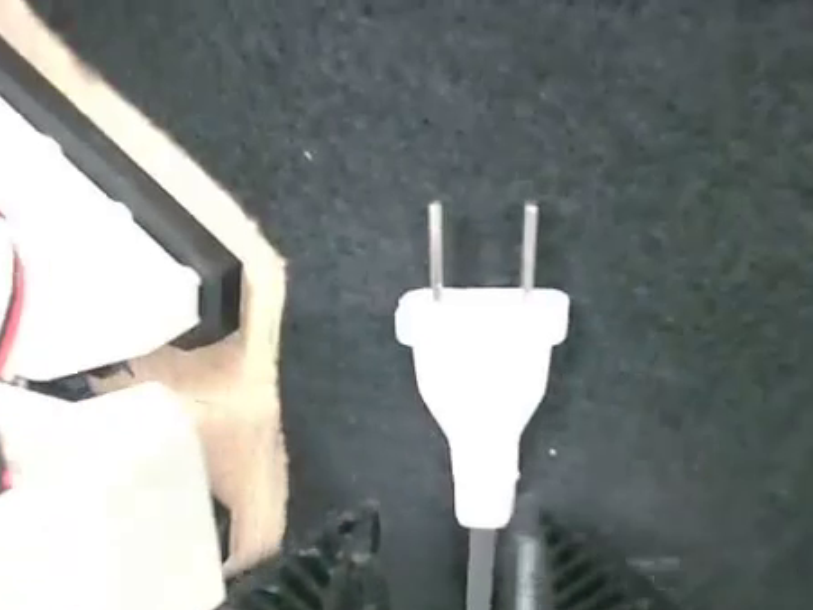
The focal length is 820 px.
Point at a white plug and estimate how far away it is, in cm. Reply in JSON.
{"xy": [482, 341], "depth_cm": 12.0}
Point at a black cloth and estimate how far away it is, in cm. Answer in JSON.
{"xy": [779, 186], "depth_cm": 10.9}
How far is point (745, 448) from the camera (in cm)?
12.6
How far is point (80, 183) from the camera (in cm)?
13.1
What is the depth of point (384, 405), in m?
0.138
